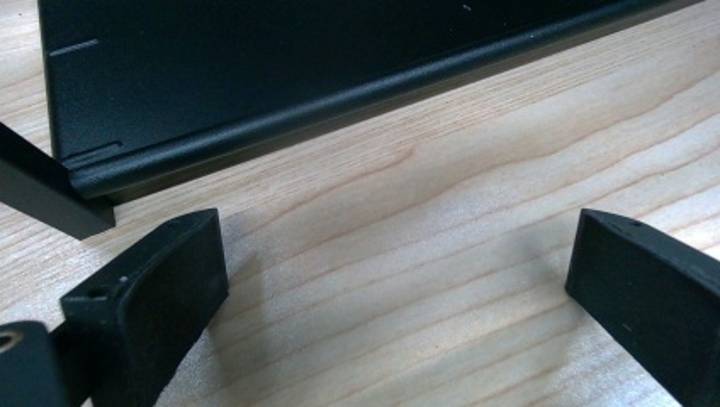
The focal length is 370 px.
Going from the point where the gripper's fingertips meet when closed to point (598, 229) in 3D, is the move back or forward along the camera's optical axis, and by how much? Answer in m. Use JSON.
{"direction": "back", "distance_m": 0.036}

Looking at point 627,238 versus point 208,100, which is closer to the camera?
point 627,238

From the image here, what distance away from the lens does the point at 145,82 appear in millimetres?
116

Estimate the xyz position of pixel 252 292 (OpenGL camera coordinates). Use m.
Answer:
(-0.031, -0.025, -0.104)

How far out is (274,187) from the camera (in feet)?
0.38

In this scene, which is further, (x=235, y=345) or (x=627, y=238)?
(x=235, y=345)

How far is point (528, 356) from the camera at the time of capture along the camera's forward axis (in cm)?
9.7

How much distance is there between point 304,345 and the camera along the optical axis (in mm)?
99

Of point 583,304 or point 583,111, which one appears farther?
point 583,111

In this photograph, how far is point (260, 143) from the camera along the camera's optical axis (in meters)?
0.11

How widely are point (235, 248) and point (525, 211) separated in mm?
89

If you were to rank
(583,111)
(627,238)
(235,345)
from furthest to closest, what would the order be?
(583,111)
(235,345)
(627,238)

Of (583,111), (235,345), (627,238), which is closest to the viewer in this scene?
(627,238)

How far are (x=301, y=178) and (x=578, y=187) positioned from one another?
8.8cm

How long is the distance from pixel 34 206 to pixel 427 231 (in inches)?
4.11

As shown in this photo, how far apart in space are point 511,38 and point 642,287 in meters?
0.09

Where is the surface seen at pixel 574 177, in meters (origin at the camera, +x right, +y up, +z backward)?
(0.069, 0.009, -0.118)

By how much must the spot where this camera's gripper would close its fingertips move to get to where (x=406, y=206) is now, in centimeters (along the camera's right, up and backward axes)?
(0.5, 0.7, -0.1)

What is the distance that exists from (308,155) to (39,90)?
0.10 metres

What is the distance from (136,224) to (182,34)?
6.6 centimetres

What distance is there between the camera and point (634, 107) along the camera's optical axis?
12.7 cm

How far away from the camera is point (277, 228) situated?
0.11 metres

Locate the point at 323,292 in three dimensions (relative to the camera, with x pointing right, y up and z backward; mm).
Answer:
(-10, -25, -104)

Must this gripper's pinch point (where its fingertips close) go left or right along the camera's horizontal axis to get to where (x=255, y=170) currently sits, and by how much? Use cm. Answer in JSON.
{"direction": "left", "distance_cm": 4.3}

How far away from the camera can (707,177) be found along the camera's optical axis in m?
0.12

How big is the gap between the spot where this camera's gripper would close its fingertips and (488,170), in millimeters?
37

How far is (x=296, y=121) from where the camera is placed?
0.368 feet
